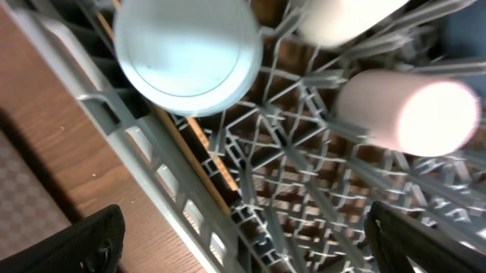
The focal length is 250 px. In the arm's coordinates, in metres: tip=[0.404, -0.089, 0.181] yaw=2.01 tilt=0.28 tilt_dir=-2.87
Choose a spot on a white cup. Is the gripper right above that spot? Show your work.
White cup: pixel (418, 110)
Where the gripper would land: (234, 144)
Offset right in the image ≈ 0.125 m
Offset up in the image ≈ 0.041 m
Image right, in the arm's axes = (cos(yaw), sin(yaw)) = (cos(2.01), sin(2.01)) = (-0.425, 0.905)
Image up, in the arm's axes = (-sin(yaw), cos(yaw)) = (-0.905, -0.425)
Move = offset right × image right + offset up × image up = 0.125 × (-0.425, 0.905) + 0.041 × (-0.905, -0.425) = (-0.090, 0.096) m
Target = tip + move = (0.404, -0.089) + (-0.090, 0.096) = (0.314, 0.007) m
Distance to move = √((-0.090)² + 0.096²) = 0.132 m
Lined up (within 0.02 m)? 0.132 ≥ 0.02, so no
